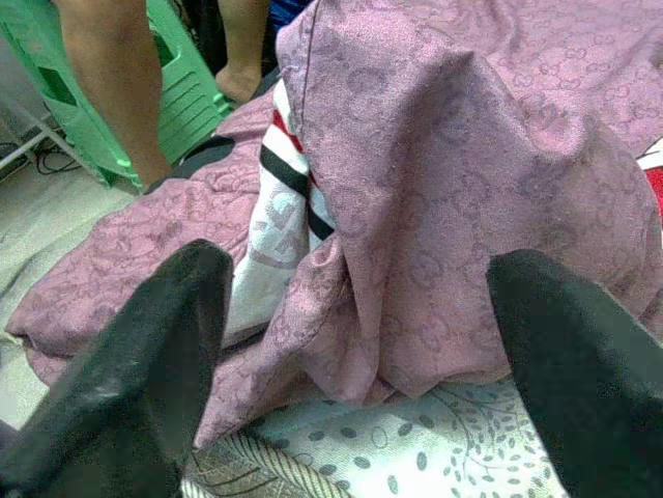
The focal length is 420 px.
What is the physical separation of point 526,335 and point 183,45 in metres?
1.034

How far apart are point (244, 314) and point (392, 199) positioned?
0.325ft

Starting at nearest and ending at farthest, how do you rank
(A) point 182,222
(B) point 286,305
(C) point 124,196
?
(B) point 286,305
(A) point 182,222
(C) point 124,196

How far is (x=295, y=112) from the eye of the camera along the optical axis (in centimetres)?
13.8

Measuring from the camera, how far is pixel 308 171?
0.160 m

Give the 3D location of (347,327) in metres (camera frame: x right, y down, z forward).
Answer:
(0.006, 0.032, 0.161)

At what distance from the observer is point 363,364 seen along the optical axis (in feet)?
0.552

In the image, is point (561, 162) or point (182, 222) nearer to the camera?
point (561, 162)

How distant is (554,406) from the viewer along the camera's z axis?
75 mm

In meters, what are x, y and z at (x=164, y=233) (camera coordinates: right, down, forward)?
(-0.118, -0.008, 0.296)

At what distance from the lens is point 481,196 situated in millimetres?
132

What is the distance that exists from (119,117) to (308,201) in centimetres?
68.2

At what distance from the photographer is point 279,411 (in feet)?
0.751

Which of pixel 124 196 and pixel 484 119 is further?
pixel 124 196

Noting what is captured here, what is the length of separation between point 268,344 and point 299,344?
0.048 feet

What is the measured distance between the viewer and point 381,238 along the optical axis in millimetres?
141

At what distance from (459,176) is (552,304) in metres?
0.067

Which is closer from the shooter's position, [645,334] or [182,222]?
[645,334]

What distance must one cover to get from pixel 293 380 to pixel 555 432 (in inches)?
5.20

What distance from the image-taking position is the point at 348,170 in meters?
0.134

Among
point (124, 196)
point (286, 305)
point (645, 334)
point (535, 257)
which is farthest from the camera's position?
point (124, 196)

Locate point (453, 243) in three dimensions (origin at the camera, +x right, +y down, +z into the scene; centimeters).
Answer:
(4.2, 0.0, 14.4)

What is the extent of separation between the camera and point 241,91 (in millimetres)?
1015
